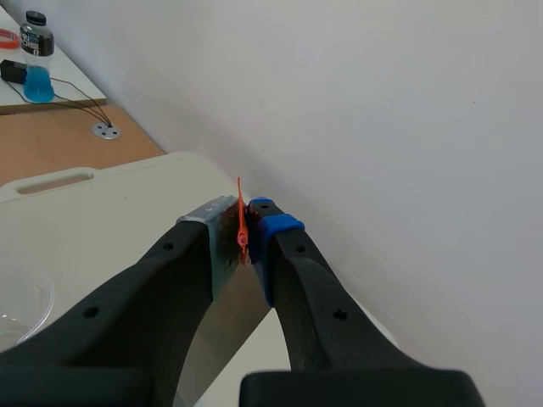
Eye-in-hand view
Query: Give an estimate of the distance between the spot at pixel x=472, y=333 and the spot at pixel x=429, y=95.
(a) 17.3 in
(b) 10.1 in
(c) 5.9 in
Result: (a) 17.3 in
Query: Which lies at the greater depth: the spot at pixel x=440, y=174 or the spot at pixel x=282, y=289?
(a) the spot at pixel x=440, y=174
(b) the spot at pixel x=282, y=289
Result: (a) the spot at pixel x=440, y=174
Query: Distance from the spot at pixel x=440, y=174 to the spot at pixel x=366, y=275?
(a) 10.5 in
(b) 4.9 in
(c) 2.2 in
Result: (a) 10.5 in
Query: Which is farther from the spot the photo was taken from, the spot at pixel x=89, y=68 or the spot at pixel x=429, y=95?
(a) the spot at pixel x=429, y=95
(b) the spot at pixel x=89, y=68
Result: (b) the spot at pixel x=89, y=68
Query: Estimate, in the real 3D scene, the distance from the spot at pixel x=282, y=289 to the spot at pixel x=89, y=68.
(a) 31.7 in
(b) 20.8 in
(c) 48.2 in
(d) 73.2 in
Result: (c) 48.2 in
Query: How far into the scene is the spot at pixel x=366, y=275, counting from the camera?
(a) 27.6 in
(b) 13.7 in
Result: (a) 27.6 in
